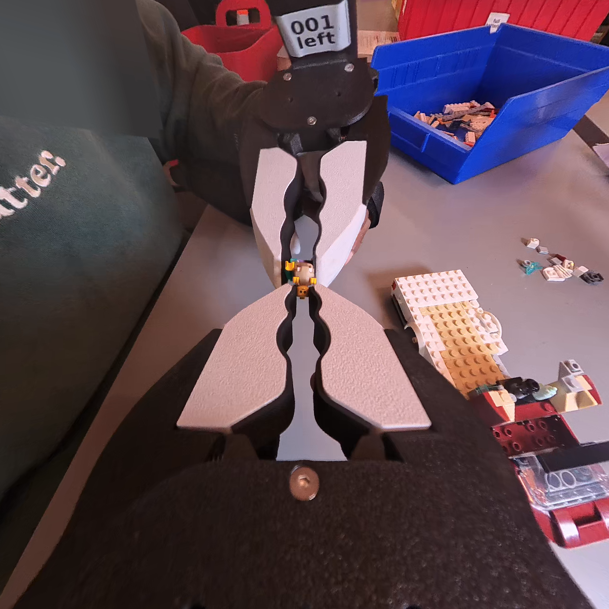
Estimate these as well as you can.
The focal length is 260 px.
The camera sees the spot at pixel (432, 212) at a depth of 31.9 centimetres.
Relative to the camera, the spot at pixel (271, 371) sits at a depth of 7.8 centimetres.
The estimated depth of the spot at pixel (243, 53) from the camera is 58.1 centimetres.
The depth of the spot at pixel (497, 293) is 25.1 centimetres.
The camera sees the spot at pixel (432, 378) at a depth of 7.6 centimetres.
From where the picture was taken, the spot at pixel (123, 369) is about 20.8 centimetres away.
